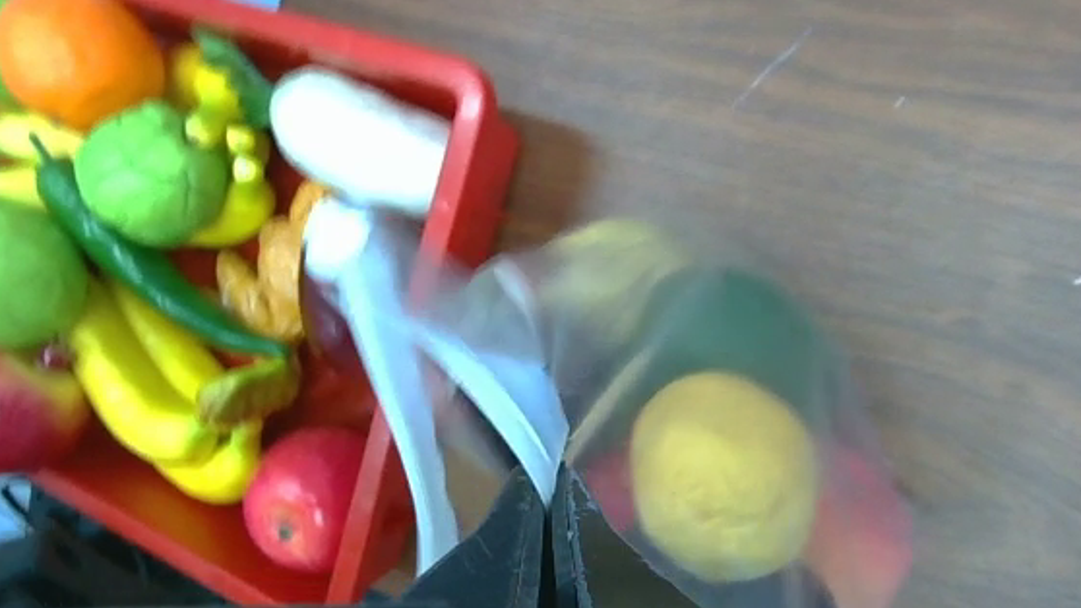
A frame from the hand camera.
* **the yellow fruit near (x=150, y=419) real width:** 4 cm
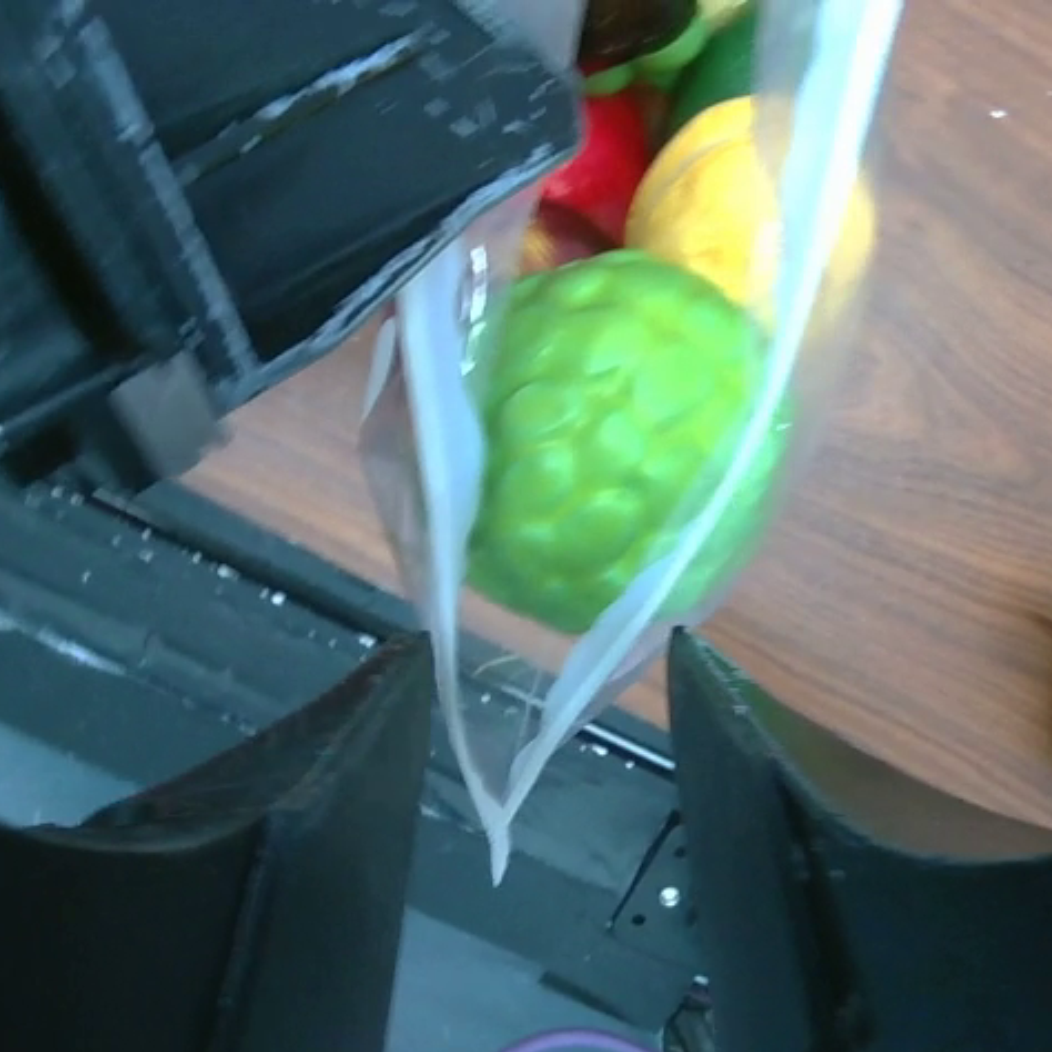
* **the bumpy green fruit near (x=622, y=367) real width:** 4 cm
